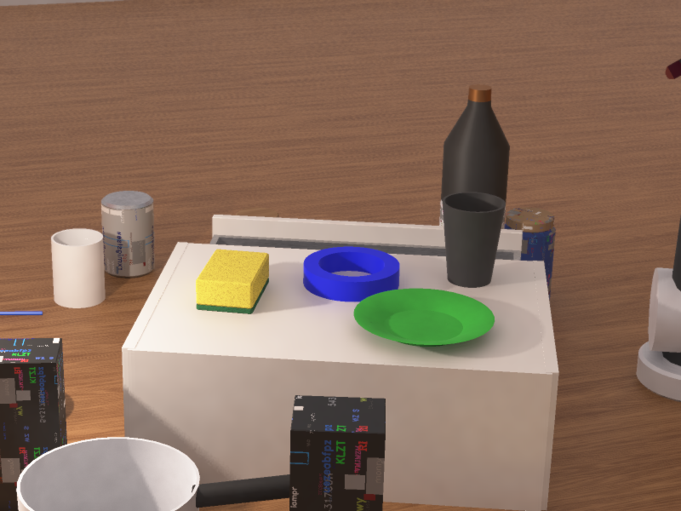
the plate at (424, 317) observed depth (centimetres) = 157
the cup at (472, 237) depth (from camera) (centimetres) = 164
farther from viewpoint the can at (128, 234) vs pixel (489, 236) = can at (128, 234)
